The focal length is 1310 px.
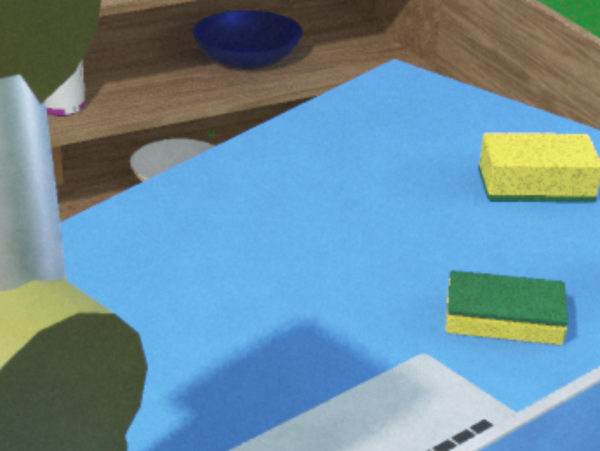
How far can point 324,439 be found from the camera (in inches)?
37.20

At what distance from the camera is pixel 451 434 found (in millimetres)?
958

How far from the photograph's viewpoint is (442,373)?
1020 mm

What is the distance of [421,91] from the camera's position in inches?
58.36
